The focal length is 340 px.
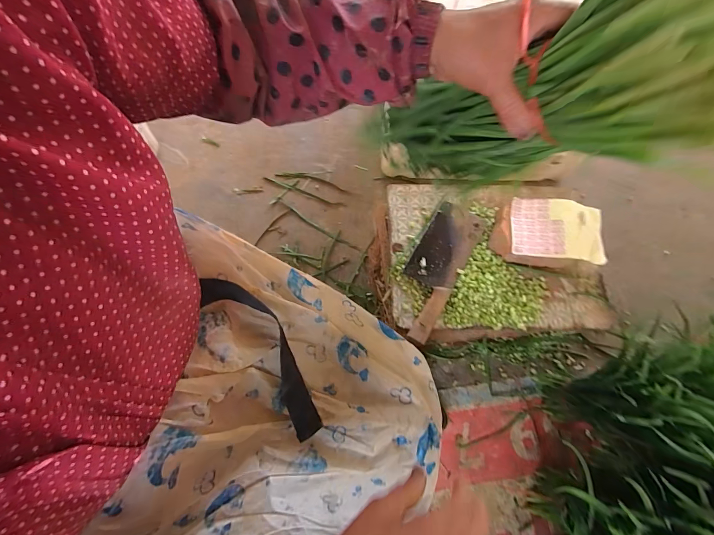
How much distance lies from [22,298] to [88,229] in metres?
0.041

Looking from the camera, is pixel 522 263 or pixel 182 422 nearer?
pixel 182 422

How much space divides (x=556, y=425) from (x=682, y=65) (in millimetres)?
890

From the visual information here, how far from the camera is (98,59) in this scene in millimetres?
177

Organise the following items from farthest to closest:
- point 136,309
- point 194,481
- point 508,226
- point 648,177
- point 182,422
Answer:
point 648,177 > point 508,226 > point 194,481 > point 182,422 > point 136,309

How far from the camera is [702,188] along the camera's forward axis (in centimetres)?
112.2

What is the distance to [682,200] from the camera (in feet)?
3.613

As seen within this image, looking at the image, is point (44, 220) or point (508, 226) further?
point (508, 226)

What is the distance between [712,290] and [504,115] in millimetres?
1194

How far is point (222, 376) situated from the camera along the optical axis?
322 millimetres

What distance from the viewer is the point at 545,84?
0.242m

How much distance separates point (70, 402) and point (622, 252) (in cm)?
127.0

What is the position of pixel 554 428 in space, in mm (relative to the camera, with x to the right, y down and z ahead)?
(485, 397, 829)

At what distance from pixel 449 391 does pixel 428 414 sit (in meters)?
0.487

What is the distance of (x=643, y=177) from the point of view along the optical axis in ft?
3.604

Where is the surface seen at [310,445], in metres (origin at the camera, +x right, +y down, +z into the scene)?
(-0.054, 0.207, 0.390)

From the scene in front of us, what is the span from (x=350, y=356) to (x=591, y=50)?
0.347 meters

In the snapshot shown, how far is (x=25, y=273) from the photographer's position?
0.485 feet

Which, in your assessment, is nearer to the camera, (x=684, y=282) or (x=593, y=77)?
(x=593, y=77)

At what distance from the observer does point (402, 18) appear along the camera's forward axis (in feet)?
0.813

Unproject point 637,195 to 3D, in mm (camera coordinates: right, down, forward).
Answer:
(900, -231, 1080)

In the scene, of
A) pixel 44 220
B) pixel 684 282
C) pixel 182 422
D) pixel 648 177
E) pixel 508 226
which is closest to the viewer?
pixel 44 220

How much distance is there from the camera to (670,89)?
179 millimetres
